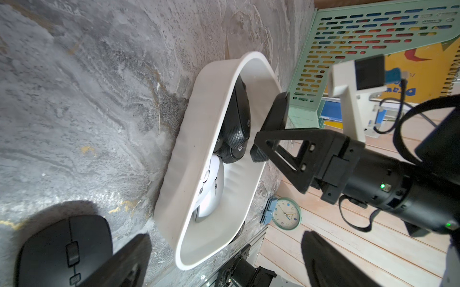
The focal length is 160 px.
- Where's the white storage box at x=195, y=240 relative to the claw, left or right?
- left
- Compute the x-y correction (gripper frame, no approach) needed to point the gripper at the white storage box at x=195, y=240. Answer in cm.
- 4.1 centimeters to the left, then 12.0 centimeters down
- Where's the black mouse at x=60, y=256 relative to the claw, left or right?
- left
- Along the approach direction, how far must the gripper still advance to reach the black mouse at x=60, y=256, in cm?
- 1.3 centimeters
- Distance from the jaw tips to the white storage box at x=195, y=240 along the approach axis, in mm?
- 81 millimeters
